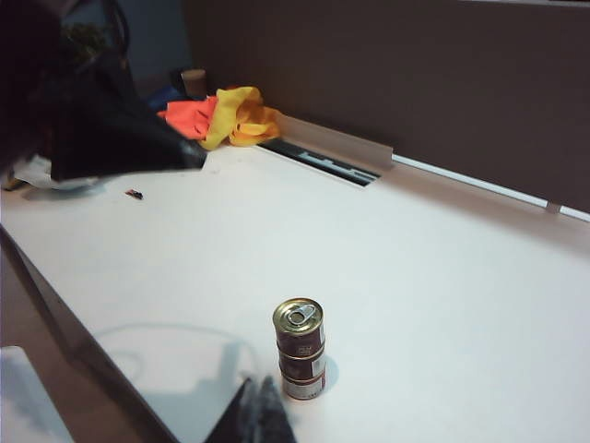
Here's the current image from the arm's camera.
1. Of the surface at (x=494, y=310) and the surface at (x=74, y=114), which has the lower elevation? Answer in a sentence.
It's the surface at (x=494, y=310).
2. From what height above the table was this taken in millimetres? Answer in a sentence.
It's 439 millimeters up.
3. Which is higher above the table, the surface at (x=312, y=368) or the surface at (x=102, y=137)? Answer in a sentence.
The surface at (x=102, y=137) is higher.
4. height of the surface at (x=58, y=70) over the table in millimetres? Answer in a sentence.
Its height is 383 millimeters.
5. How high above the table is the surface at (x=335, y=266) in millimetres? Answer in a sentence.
It's 0 millimeters up.
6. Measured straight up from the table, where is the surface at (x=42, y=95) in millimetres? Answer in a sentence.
It's 378 millimeters up.
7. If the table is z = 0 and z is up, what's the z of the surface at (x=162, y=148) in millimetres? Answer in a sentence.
Its height is 337 millimeters.
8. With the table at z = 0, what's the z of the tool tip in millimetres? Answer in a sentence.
The drop is 355 millimeters.
